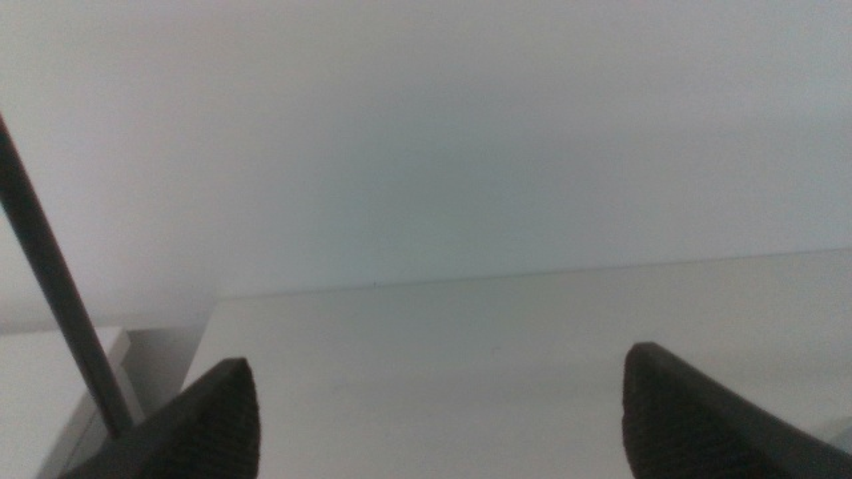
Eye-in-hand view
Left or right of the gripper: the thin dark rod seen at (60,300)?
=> left
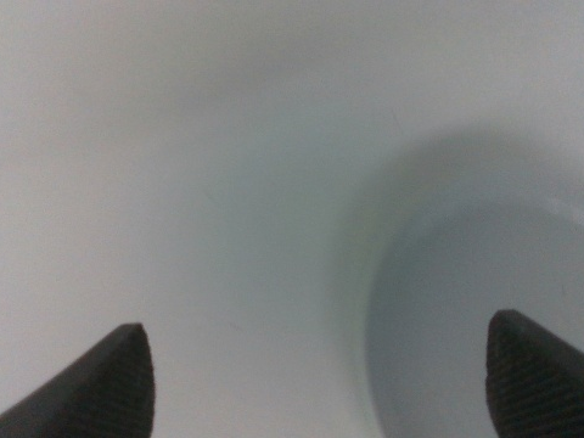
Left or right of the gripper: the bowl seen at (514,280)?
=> right
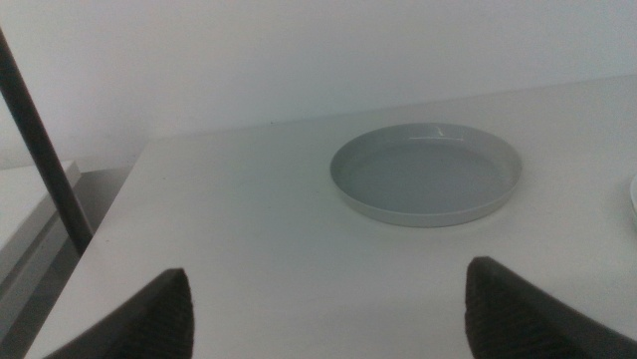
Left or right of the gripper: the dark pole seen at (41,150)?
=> left
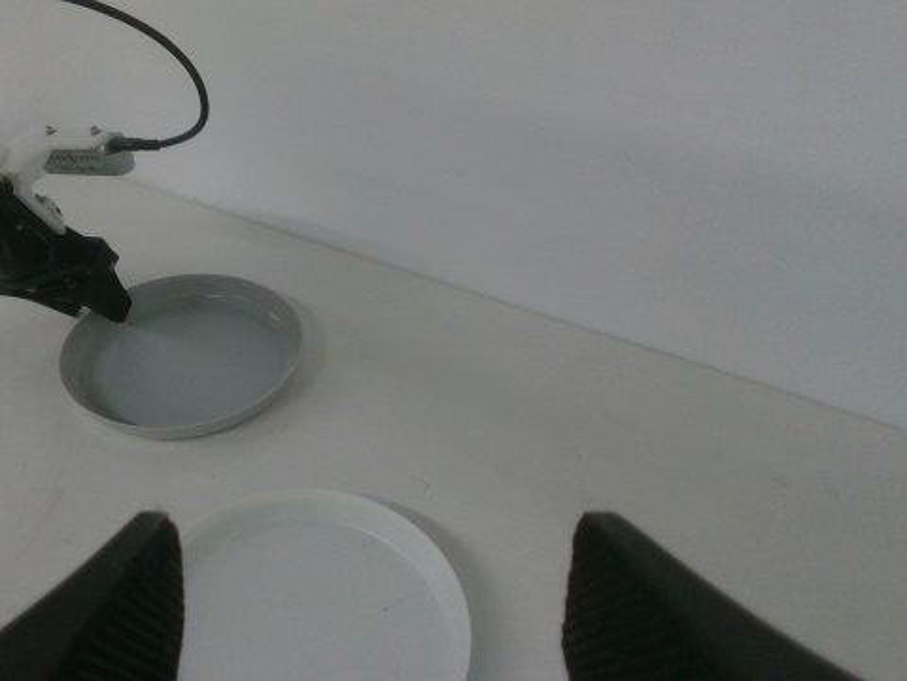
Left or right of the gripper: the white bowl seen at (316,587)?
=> left
